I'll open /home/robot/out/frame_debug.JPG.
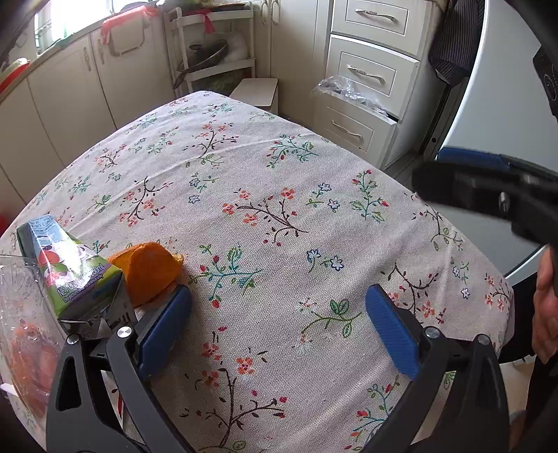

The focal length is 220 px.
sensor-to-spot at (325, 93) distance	65 centimeters
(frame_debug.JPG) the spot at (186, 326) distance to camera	10 centimeters
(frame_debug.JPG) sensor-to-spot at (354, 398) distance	8 centimeters
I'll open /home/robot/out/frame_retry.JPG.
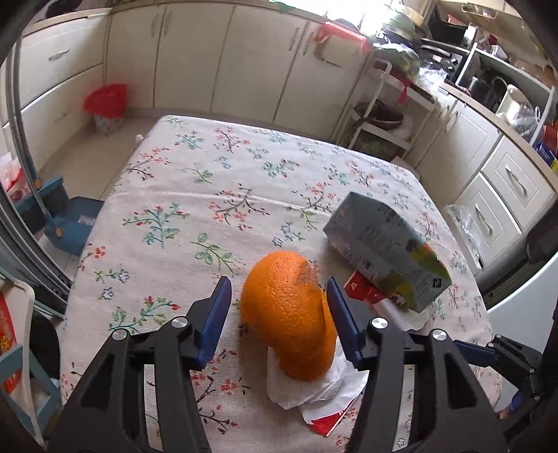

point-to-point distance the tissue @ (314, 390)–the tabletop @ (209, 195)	18 centimeters
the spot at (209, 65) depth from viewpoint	82 centimeters
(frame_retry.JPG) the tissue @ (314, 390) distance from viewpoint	11 centimeters
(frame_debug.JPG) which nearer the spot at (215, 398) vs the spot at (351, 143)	the spot at (215, 398)
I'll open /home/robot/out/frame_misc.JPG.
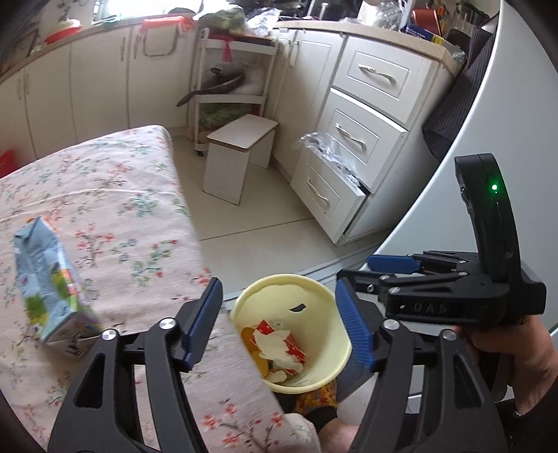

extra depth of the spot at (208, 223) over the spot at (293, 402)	36 centimeters
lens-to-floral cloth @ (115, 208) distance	19 centimeters
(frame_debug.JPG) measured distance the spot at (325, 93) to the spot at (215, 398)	83 centimeters
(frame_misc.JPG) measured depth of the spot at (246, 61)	86 centimeters
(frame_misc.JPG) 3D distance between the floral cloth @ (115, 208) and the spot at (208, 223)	57 centimeters
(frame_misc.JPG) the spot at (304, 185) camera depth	80 centimeters
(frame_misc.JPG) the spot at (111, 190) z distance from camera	21 centimeters
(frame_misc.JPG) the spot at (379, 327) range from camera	7 centimeters
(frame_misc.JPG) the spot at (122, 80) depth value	69 centimeters
